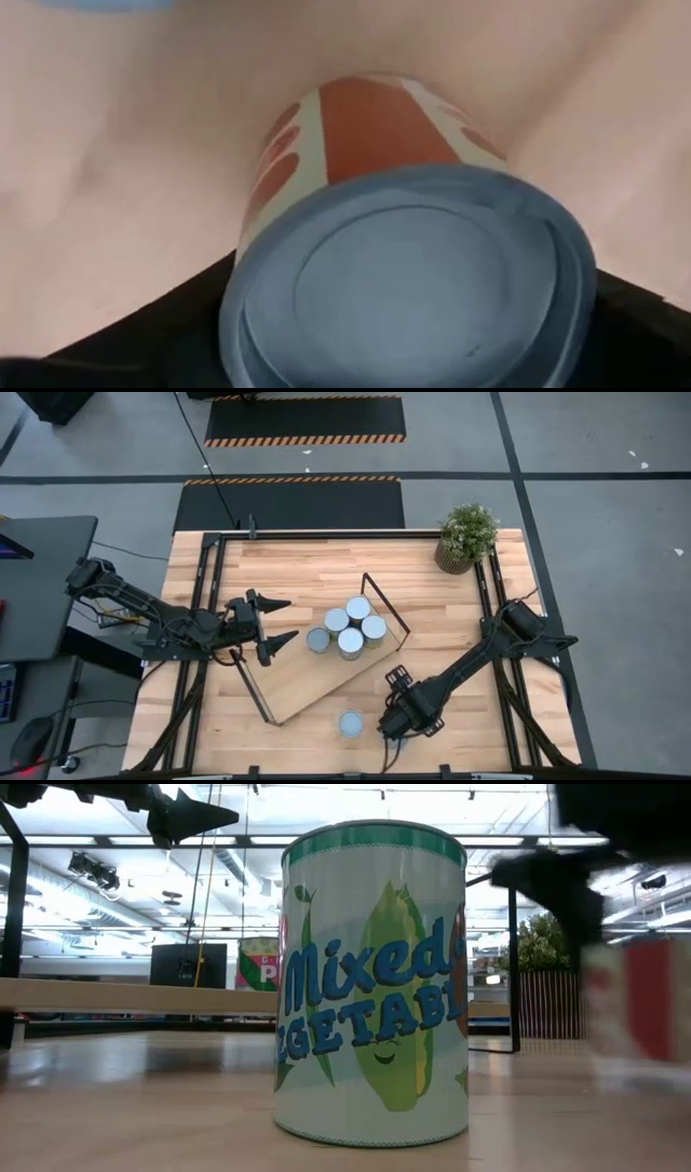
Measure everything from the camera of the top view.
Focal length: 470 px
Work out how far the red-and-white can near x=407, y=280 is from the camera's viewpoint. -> 3.3in.
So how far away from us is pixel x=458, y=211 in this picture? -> 3.1in.
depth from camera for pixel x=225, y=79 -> 4.3in.
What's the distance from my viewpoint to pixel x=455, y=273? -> 3.3in.
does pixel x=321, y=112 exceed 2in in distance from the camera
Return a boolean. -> True
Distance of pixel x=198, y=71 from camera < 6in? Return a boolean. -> True
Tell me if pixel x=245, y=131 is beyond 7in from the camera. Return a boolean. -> False
